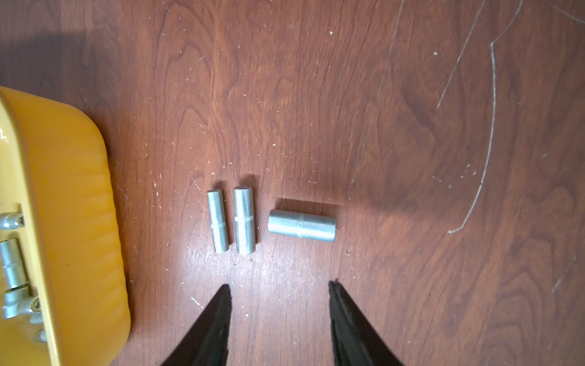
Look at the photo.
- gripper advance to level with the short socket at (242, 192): 6.8 cm
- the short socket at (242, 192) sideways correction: 3.2 cm to the left
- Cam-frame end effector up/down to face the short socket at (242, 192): Up
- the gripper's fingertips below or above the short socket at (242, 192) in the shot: Below
